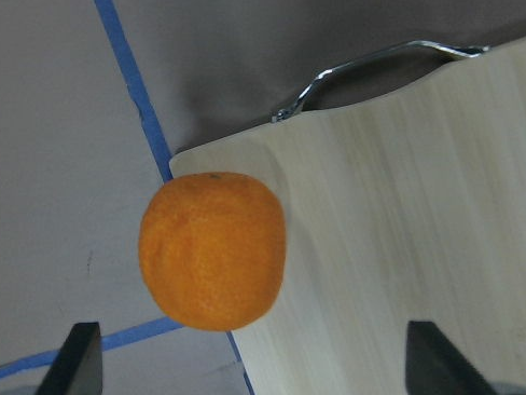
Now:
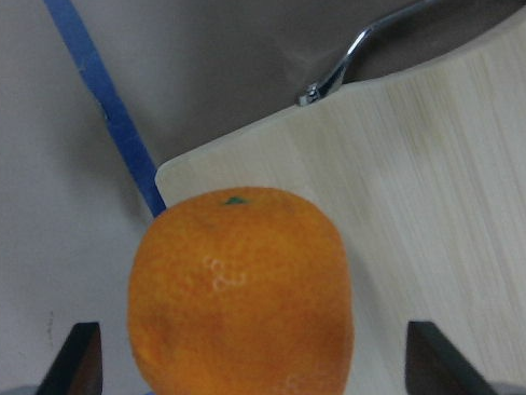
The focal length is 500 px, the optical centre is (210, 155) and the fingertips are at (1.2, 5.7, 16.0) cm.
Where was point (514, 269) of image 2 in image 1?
[422, 256]
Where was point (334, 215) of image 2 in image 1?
[290, 202]
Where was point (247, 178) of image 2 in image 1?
[230, 168]
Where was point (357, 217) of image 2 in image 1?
[306, 205]
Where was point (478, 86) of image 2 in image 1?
[395, 121]
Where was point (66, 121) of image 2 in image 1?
[114, 119]
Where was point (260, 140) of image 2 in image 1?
[242, 144]
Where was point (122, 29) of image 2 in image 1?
[158, 61]
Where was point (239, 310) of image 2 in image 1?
[203, 236]
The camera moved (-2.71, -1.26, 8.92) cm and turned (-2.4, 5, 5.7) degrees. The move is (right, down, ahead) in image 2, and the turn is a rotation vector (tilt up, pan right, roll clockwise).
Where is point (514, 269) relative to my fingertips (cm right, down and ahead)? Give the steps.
Match in image 1: (422, 256)
Lens distortion: small
With the camera's turn undone = (422, 256) rotated by (2.4, -5, -5.7) degrees = (379, 213)
Shift in x = 379 − 514 = -135 px
Pixels from centre = 379 − 210 = 169 px
Depth = (focal length × move right − pixels from centre × move ahead) ÷ shift = (500 × (-2.71) − 169 × 8.92) ÷ (-135) = (-1355 − 1507.48) ÷ (-135) = -2862.48 ÷ (-135) = 21.2 cm
Right of the camera = (x − centre x) × depth ÷ focal length = (514 − 210) × 21.2 ÷ 500 = 12.9 cm
Down from the camera = (y − centre y) × depth ÷ focal length = (269 − 155) × 21.2 ÷ 500 = 4.8 cm
Offset = (right, down, depth) − fingertips = (12.9, 4.8, 21.2) − (1.2, 5.7, 16.0) = (11.7, -0.9, 5.2) cm
Would the fingertips close on that exact spot? no
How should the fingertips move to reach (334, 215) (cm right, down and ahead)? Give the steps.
Match in image 1: (290, 202)
Lens distortion: small
With the camera's turn undone = (290, 202) rotated by (2.4, -5, -5.7) degrees = (249, 175)
Shift in x = 249 − 334 = -85 px
Pixels from centre = 249 − 210 = 39 px
Depth = (focal length × move right − pixels from centre × move ahead) ÷ shift = (500 × (-2.71) − 39 × 8.92) ÷ (-85) = (-1355 − 347.88) ÷ (-85) = -1702.88 ÷ (-85) = 20.0 cm
Right of the camera = (x − centre x) × depth ÷ focal length = (334 − 210) × 20.0 ÷ 500 = 5.0 cm
Down from the camera = (y − centre y) × depth ÷ focal length = (215 − 155) × 20.0 ÷ 500 = 2.4 cm
Offset = (right, down, depth) − fingertips = (5.0, 2.4, 20.0) − (1.2, 5.7, 16.0) = (3.8, -3.3, 4.0) cm
Would the fingertips close on that exact spot? no
